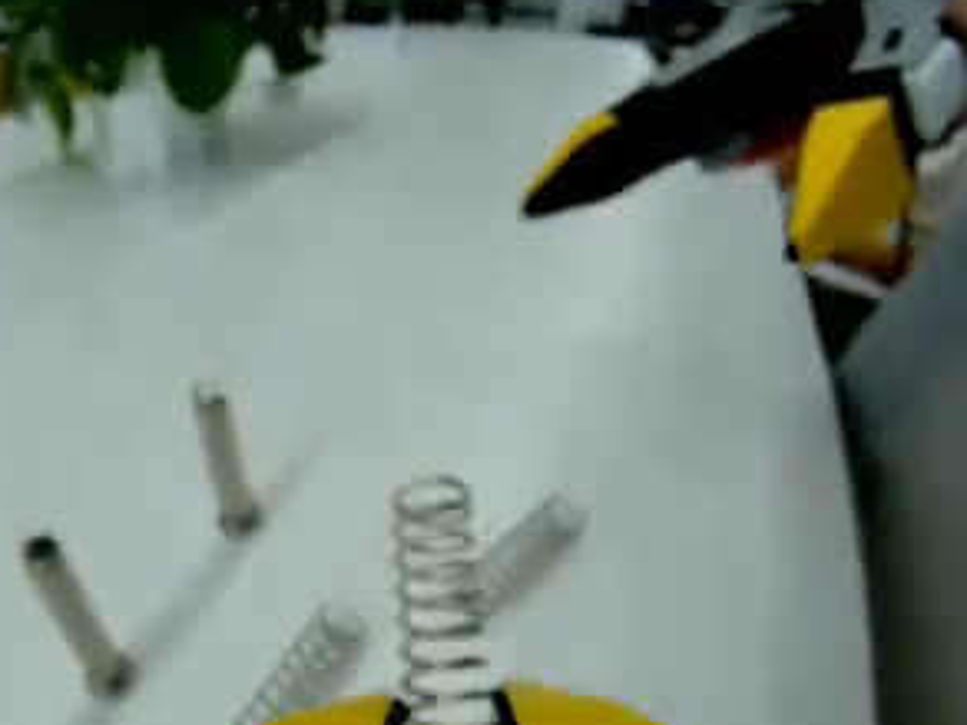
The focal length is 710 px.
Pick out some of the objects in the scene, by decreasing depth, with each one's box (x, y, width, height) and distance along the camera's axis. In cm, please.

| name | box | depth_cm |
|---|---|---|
| metal bolt | [192, 384, 70, 152] | 23.7 |
| metal bolt | [23, 536, 113, 163] | 17.7 |

